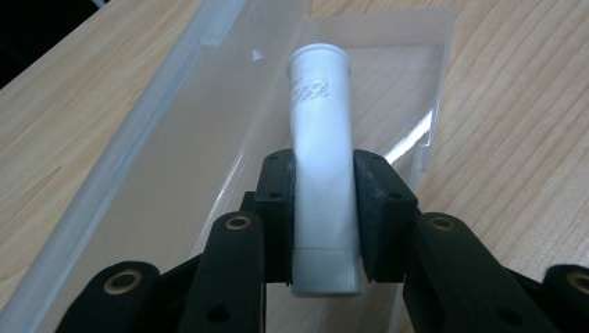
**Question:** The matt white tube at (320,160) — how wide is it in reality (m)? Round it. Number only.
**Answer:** 0.02

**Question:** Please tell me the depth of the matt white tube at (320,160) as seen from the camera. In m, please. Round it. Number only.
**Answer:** 0.10

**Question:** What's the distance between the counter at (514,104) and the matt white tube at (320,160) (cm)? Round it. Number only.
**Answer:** 9

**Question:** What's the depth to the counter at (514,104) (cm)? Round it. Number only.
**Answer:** 12

